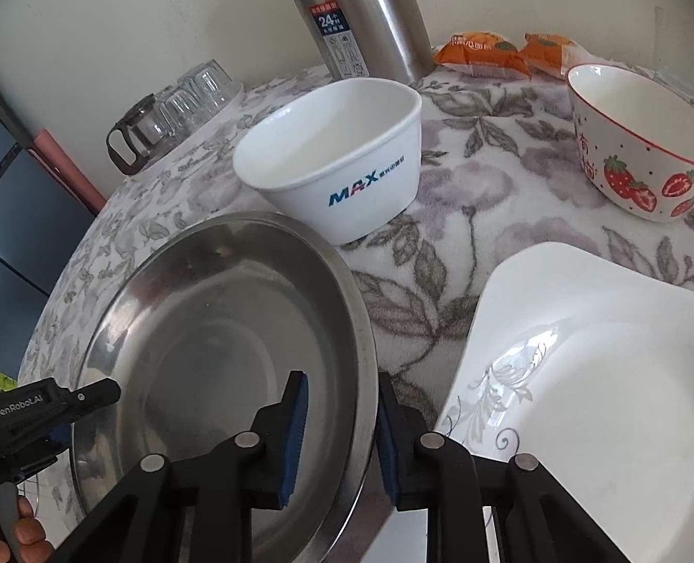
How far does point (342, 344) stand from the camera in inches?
5.64

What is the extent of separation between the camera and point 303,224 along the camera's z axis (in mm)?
161

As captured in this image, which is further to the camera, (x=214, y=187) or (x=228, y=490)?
(x=214, y=187)

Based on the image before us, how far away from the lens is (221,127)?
41.5cm

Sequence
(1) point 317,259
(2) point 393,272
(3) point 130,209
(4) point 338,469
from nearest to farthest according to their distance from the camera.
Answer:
(4) point 338,469, (1) point 317,259, (2) point 393,272, (3) point 130,209

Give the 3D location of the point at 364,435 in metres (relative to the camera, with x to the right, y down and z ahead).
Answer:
(0.006, 0.049, 0.092)

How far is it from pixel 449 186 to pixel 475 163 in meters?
0.03

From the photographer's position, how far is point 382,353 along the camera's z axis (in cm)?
14.4

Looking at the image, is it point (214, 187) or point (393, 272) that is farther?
point (214, 187)

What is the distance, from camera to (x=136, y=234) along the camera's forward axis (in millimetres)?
321

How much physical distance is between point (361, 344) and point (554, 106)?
9.98 inches

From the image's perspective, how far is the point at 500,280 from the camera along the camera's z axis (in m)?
0.11

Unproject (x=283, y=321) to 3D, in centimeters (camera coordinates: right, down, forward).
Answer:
(-3.5, 2.2, 17.0)

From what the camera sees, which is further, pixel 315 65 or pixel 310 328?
pixel 315 65

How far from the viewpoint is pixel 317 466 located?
0.12 metres

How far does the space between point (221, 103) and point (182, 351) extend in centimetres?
45.0

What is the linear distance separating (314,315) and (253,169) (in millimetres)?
99

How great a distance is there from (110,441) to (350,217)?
23.2cm

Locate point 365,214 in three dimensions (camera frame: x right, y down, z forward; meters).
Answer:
(0.010, -0.037, 0.170)

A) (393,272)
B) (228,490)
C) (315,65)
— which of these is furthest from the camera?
(315,65)

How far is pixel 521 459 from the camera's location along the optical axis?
0.06 meters

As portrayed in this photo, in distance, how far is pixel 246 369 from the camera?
16.3 centimetres

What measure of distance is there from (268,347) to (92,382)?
0.525ft
